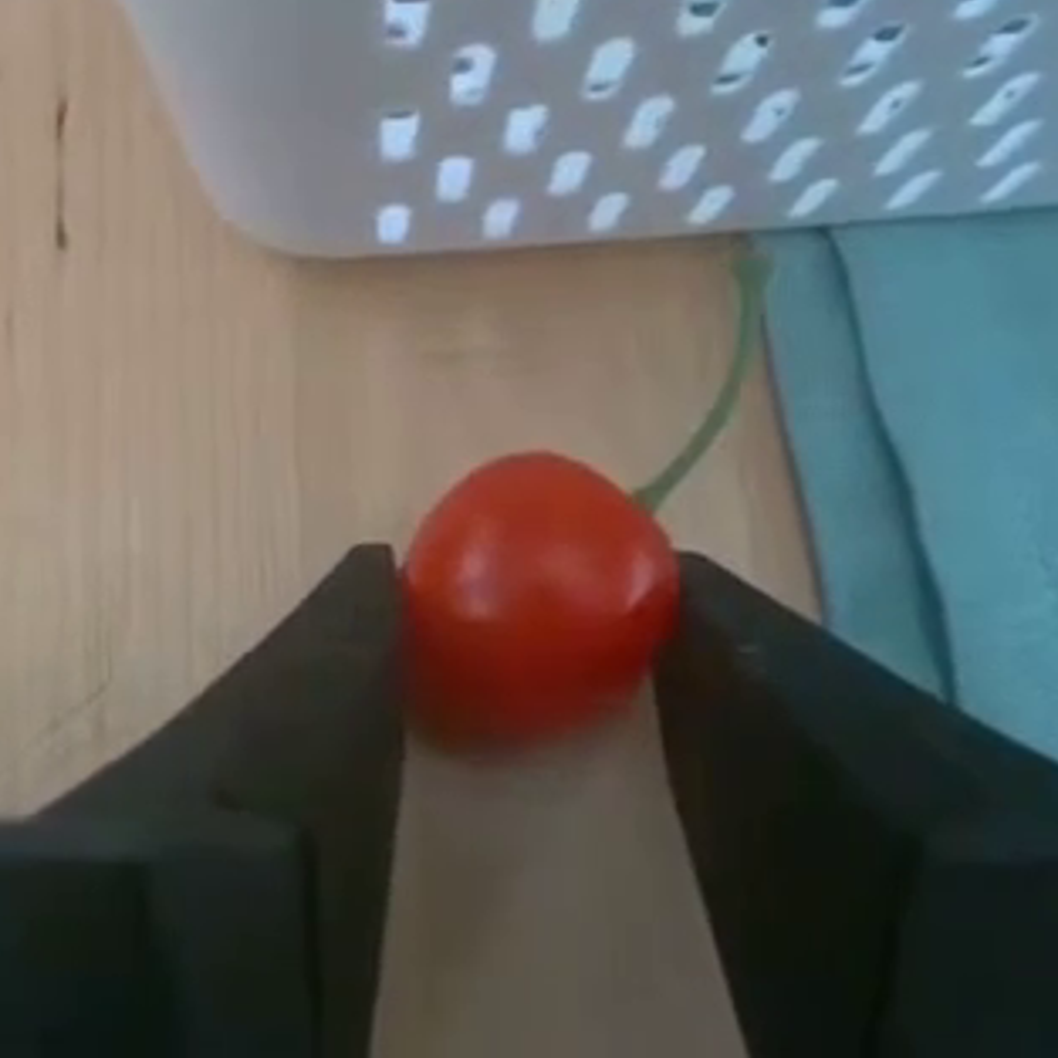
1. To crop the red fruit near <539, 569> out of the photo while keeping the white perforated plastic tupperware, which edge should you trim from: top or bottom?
bottom
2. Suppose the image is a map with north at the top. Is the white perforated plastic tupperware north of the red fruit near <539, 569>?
yes
